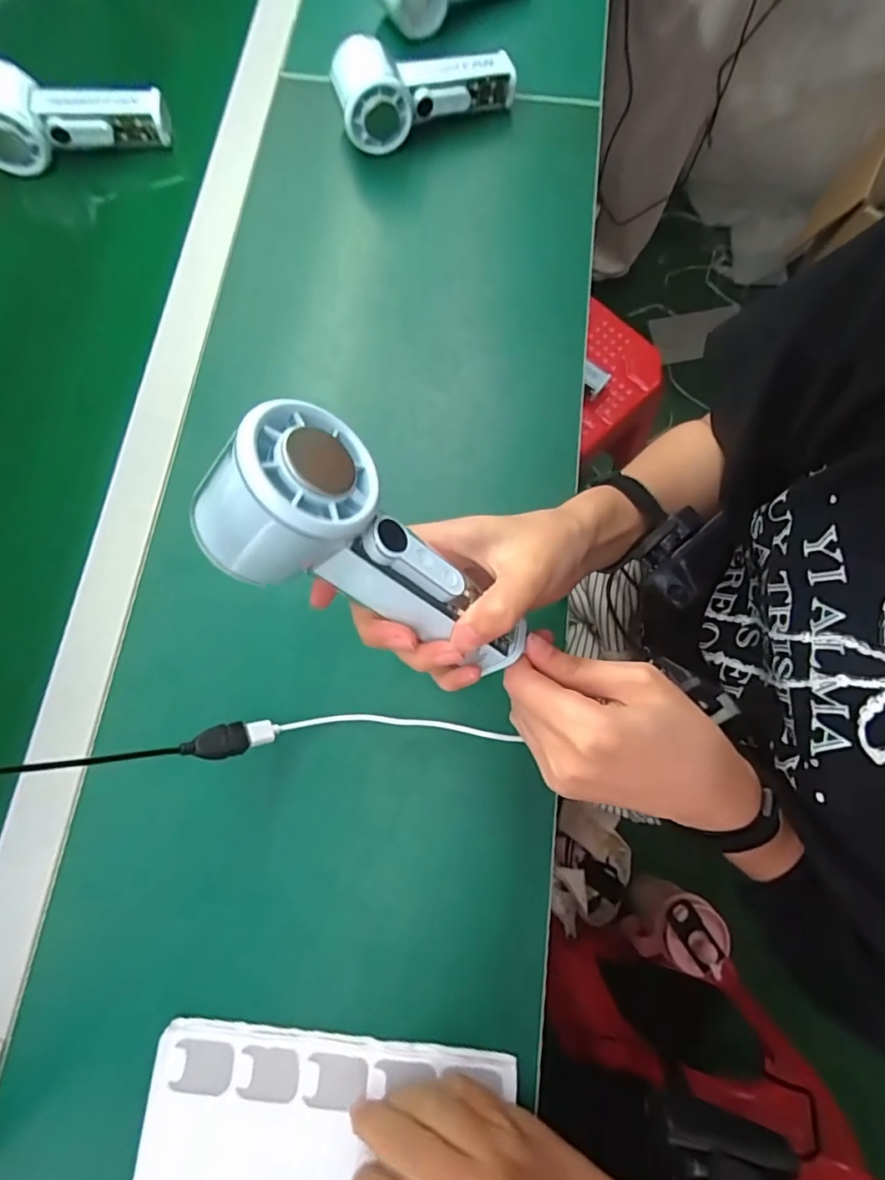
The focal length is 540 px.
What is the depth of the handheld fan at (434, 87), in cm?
45.3
